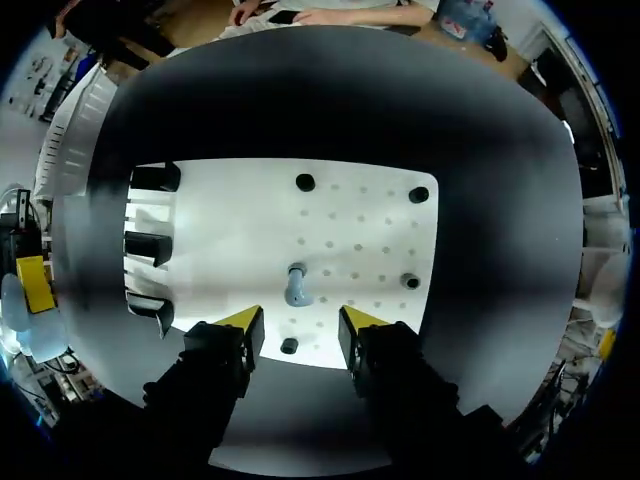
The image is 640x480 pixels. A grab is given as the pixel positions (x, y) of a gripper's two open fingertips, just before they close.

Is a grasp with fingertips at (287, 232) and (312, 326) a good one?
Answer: Yes

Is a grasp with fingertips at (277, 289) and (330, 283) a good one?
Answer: Yes

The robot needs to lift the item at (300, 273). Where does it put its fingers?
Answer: [[273, 308], [332, 261]]

